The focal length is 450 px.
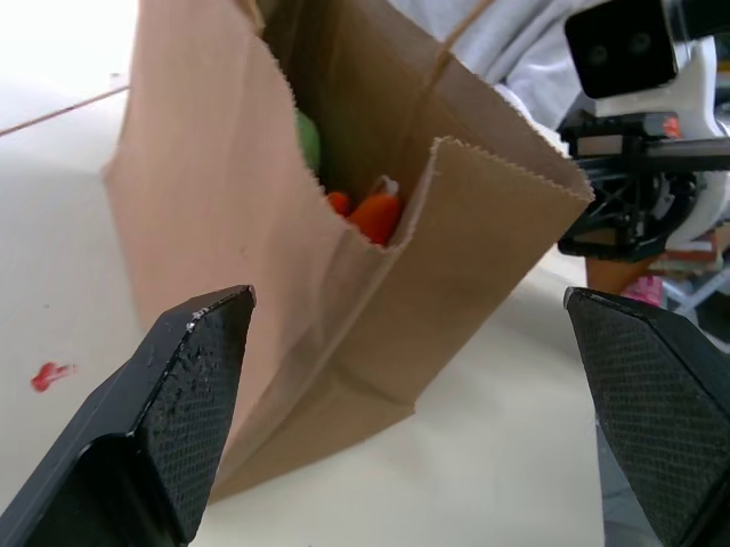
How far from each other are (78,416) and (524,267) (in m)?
0.112

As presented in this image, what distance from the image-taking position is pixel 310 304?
0.329 ft

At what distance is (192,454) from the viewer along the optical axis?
0.067 metres

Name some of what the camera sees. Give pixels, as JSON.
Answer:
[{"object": "orange plush toy", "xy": [373, 215]}]

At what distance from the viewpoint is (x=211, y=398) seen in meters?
0.075

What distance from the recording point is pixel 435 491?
0.198 meters

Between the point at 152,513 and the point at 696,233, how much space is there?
0.775 feet

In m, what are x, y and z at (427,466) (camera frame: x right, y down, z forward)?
(0.028, 0.088, 0.205)

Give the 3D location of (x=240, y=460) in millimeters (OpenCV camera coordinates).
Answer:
(-39, 58, 139)

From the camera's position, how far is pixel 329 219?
0.303 feet

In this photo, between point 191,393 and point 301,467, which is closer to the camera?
point 191,393

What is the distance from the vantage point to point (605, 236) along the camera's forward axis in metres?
0.197

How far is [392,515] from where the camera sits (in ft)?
0.602

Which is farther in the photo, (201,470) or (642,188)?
(642,188)

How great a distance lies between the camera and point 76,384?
0.176 meters

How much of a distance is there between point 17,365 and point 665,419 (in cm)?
21.1

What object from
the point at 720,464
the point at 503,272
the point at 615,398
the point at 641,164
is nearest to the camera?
the point at 720,464

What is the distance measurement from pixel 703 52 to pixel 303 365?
0.201 m
